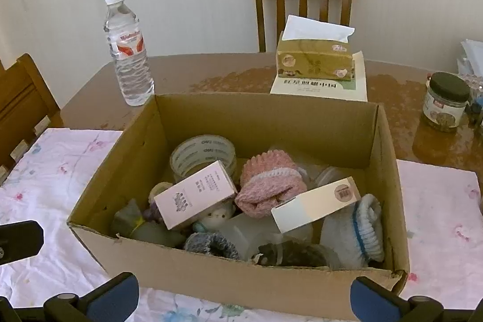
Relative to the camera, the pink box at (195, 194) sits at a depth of 32.3 centimeters.
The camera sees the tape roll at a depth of 44.3 centimeters.
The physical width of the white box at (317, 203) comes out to 2.5 centimeters.
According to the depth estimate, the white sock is 28.9 centimeters from the camera.
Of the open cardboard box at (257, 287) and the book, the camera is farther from the book.
